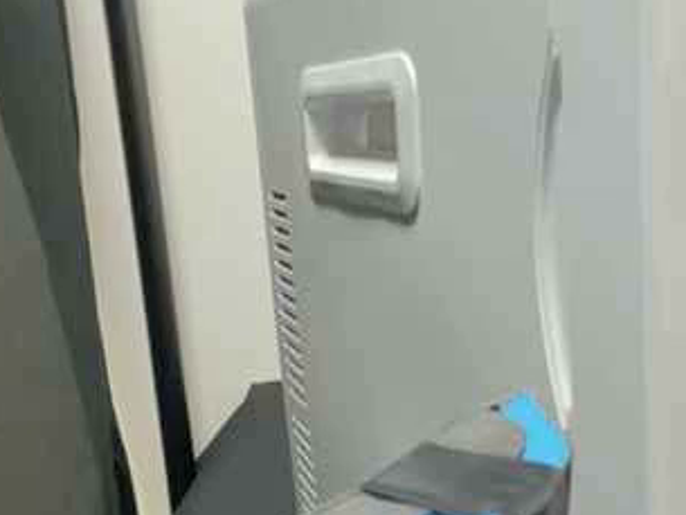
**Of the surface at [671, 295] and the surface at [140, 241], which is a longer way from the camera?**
surface at [140, 241]

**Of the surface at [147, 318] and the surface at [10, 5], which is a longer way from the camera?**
surface at [147, 318]

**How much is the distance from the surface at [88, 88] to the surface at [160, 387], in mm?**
329

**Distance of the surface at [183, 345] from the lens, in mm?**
1127

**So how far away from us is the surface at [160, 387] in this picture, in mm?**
1127

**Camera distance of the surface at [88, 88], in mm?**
1072

